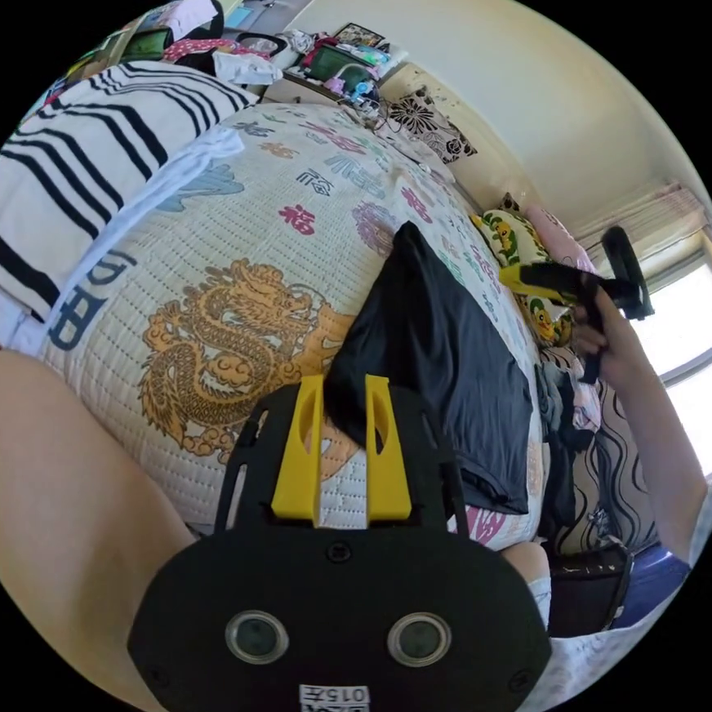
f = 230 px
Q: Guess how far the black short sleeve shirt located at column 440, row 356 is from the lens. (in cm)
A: about 24.0 cm
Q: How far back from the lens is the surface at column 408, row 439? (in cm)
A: about 8.1 cm
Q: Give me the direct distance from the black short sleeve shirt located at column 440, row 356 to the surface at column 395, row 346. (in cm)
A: about 5.4 cm
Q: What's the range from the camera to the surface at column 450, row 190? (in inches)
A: about 42.3 in
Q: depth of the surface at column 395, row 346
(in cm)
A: about 22.8 cm
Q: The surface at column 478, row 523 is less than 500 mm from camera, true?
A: yep
